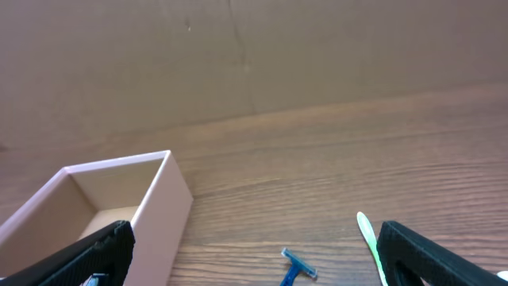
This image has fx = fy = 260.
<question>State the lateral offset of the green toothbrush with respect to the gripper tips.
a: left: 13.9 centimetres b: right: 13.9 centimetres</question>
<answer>b: right: 13.9 centimetres</answer>
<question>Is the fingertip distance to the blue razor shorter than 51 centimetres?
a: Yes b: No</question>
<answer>a: Yes</answer>
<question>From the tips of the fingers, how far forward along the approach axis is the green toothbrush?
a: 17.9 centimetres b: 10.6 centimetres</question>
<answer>a: 17.9 centimetres</answer>
